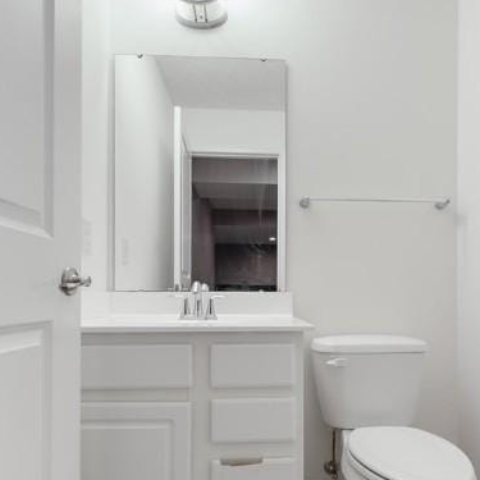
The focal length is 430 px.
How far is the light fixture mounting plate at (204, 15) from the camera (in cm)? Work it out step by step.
Edges: (176, 18), (227, 16)
True span ≈ 21.0 cm
Span in pixels = √((227 − 176)² + (18 − 16)²) = 51 px
Depth = focal length × true span / span in pixels = 430 × 21.0 / 51 = 177.1 cm
